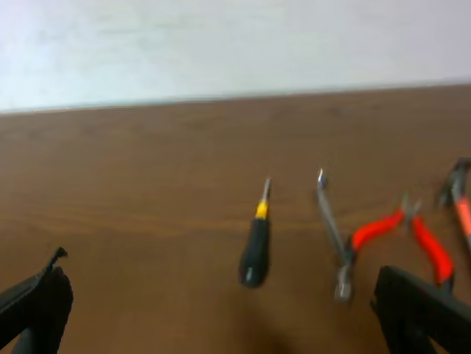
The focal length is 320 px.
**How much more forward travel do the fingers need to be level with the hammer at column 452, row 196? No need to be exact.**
Approximately 20 cm.

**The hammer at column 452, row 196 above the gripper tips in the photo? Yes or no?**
Yes.

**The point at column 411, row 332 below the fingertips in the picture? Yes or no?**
Yes.

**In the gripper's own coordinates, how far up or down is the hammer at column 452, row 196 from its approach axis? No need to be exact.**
The gripper should go 8 cm down.

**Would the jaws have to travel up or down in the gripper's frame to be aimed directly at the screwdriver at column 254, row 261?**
It's down.

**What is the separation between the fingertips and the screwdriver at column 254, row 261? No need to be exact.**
Around 19 cm to the screwdriver at column 254, row 261.

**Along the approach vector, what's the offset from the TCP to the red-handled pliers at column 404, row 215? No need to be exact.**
That'd be 20 cm.

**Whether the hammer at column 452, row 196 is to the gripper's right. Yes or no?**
yes

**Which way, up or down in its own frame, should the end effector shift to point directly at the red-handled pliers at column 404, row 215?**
Move down.

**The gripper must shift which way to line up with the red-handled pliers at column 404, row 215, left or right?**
Right, no doubt.

